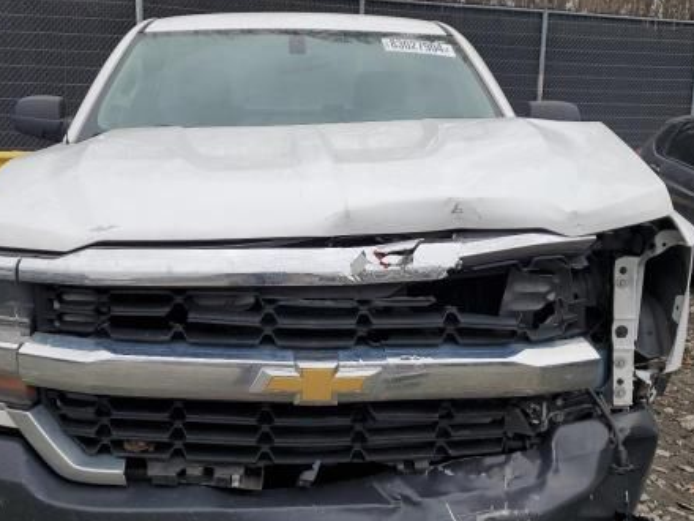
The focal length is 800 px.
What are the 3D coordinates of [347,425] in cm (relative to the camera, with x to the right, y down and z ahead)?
(0, 39, 186)

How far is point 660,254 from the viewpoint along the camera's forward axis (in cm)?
226

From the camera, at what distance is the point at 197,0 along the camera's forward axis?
9.71 meters

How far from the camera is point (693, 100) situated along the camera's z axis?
12.6 m

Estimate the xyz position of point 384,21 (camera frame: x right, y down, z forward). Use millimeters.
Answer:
(184, -1214, 4166)

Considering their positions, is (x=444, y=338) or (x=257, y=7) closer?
(x=444, y=338)

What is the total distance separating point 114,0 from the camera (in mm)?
9312

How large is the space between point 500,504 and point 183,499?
74cm

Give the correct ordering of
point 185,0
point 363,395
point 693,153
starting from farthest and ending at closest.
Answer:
point 185,0
point 693,153
point 363,395

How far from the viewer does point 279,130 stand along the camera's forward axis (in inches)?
108

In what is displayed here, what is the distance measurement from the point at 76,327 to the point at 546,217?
1.13m

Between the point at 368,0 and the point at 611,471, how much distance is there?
9453 mm

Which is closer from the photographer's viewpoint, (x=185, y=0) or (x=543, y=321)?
(x=543, y=321)

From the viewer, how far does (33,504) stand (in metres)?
1.75

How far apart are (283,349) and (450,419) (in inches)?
17.6

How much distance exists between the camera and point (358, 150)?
7.63 ft

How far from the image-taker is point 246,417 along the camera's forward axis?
182 cm

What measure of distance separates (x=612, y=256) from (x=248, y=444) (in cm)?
105

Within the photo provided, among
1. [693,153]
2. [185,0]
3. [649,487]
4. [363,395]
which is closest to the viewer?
[363,395]

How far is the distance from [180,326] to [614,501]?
3.78 feet

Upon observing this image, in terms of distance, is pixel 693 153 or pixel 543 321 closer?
pixel 543 321

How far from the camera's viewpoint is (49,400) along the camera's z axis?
1834 millimetres

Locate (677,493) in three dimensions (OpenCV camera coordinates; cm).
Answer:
(138, 98, 343)
